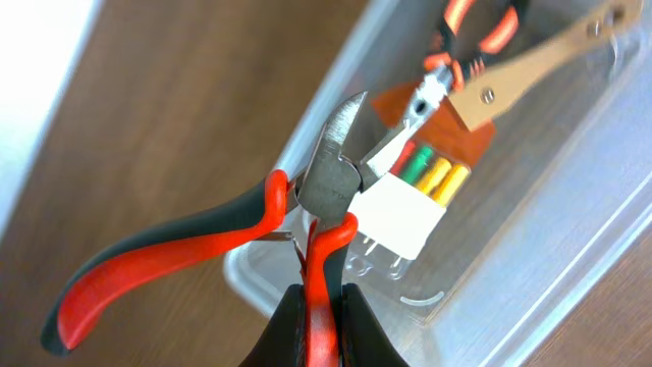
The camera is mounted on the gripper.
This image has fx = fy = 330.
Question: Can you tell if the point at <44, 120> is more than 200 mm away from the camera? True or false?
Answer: true

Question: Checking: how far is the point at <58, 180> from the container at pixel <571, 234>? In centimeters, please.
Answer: 50.3

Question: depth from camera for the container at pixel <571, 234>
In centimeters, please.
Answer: 27.0

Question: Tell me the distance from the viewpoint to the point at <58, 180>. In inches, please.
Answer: 14.0

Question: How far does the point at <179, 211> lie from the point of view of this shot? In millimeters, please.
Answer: 334

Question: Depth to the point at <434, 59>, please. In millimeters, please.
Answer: 256

